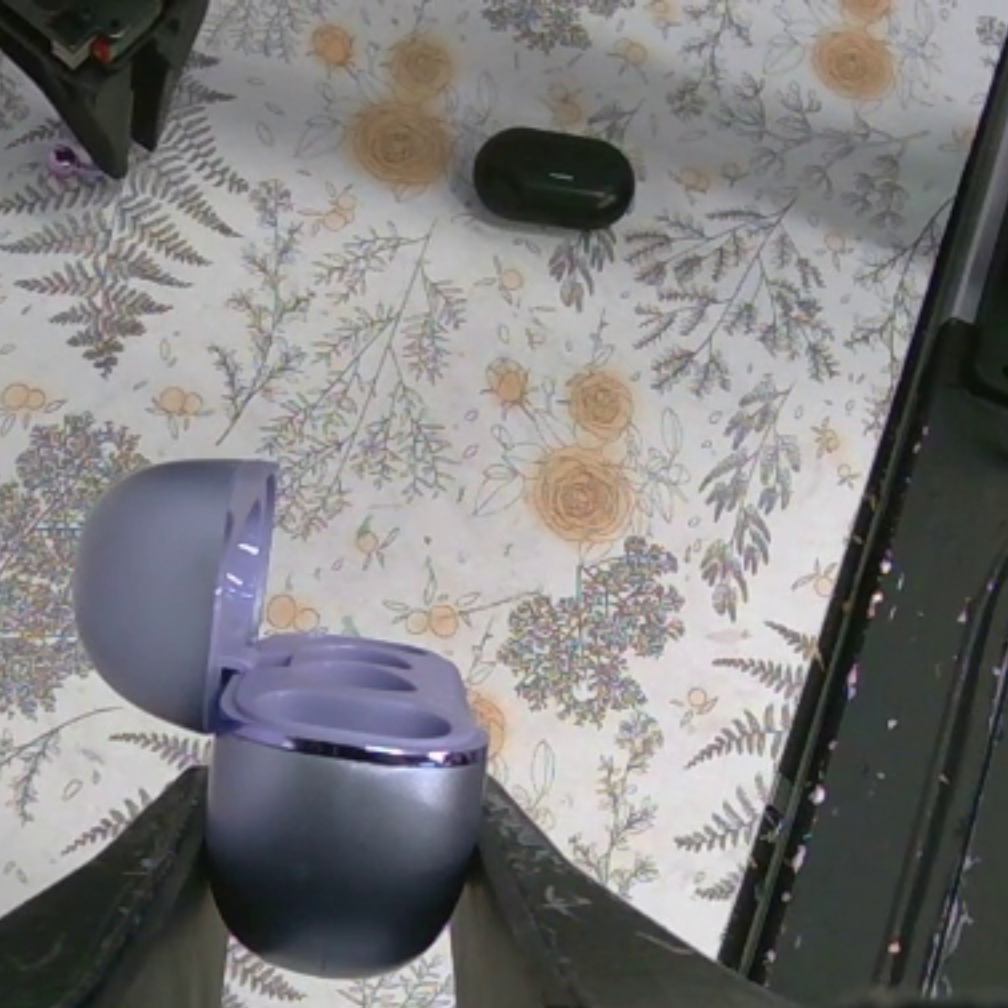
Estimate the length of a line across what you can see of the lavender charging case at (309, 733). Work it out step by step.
Physical size: about 5.4 cm
Edges: (170, 464), (421, 950)
Size in pixels = sqrt((421 - 170)^2 + (950 - 464)^2) = 547 px
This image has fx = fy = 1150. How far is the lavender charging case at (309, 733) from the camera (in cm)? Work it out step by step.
Distance = focal length * physical size / size in pixels = 1150 * 5.4 / 547 = 11.4 cm
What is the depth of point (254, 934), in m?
0.112
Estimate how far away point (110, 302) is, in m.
0.454
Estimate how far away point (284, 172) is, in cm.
47.7
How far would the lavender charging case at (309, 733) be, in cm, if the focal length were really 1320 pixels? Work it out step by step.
Distance = focal length * physical size / size in pixels = 1320 * 5.4 / 547 = 13.0 cm
